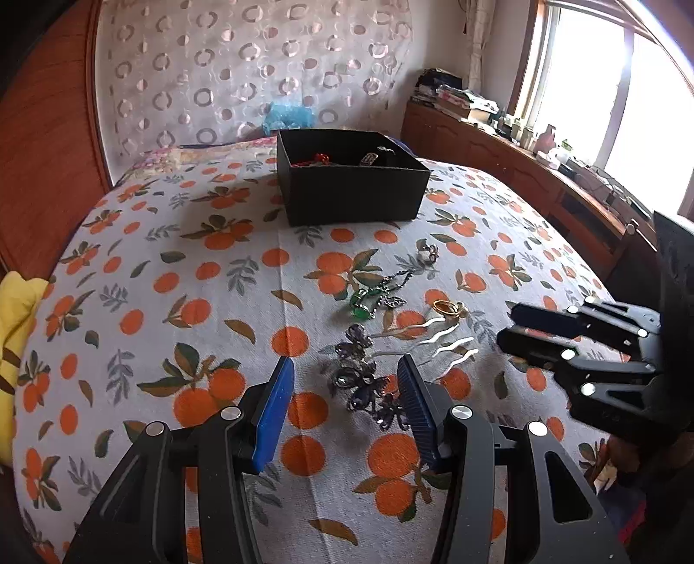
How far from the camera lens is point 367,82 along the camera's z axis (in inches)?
61.94

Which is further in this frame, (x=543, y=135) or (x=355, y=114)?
(x=355, y=114)

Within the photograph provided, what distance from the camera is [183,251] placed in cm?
19.0

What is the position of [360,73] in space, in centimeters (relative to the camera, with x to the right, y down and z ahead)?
(10.4, -168.1, 150.4)

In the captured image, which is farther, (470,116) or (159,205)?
(470,116)

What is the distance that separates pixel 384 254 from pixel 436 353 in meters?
0.094

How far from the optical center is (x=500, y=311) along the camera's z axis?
0.191 metres

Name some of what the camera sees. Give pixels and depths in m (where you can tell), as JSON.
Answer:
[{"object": "green brooch", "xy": [369, 300], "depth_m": 0.181}, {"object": "dark beaded hair ornament", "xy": [362, 382], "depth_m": 0.131}, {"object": "black box", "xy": [351, 191], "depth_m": 0.212}, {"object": "gold ring", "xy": [445, 307]}]

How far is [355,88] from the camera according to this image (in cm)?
159.6

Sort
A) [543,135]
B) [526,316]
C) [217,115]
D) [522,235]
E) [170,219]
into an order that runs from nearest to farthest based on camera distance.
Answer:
1. [526,316]
2. [170,219]
3. [522,235]
4. [543,135]
5. [217,115]

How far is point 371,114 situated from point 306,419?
226.5 centimetres

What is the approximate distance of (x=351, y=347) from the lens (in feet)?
0.462

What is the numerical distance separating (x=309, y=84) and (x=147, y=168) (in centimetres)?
135.1

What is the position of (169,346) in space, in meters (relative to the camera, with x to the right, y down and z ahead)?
(-0.108, 0.031, 0.135)

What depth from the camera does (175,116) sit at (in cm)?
129.4

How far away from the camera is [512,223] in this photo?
0.307 metres

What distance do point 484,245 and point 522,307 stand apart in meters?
0.114

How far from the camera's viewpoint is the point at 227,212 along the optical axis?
231mm
